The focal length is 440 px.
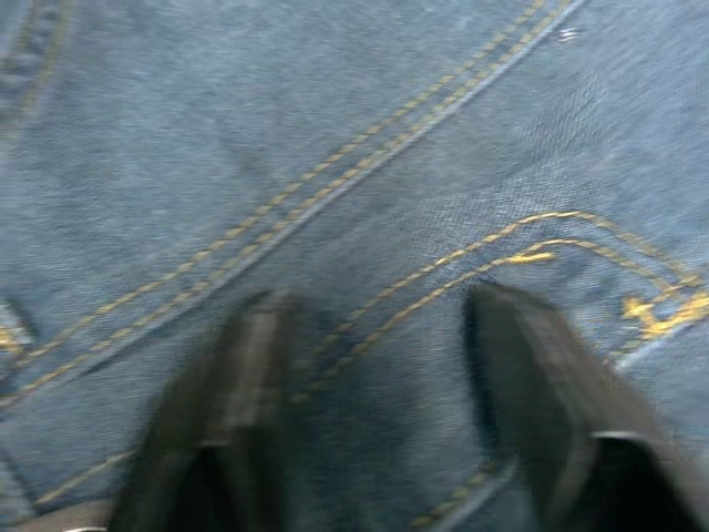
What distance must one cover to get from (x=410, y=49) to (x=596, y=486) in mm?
106

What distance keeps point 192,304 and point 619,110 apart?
11.6 cm

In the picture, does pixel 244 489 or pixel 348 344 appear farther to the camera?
pixel 348 344

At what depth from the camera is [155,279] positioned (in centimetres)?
10.3

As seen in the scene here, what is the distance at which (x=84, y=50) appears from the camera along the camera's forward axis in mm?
118

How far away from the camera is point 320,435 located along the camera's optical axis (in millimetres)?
84

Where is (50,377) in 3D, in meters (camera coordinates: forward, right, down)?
(0.097, -0.068, 0.026)

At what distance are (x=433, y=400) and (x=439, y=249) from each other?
0.113 ft

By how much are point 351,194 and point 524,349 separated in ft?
0.18

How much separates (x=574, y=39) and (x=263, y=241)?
0.321 ft

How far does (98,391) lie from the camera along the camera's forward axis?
97mm

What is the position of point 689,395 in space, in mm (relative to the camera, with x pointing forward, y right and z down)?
(93, 72, 28)

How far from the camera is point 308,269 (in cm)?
10.3

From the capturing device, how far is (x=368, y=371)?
0.317 ft

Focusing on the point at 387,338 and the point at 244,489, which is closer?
the point at 244,489

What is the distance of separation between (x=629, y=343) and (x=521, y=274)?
2.8cm

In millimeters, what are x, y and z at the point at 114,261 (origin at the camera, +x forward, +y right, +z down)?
(104, -57, 0)

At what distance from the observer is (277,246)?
0.342 ft

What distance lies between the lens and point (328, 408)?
0.280 feet

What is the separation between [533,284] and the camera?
0.10 m
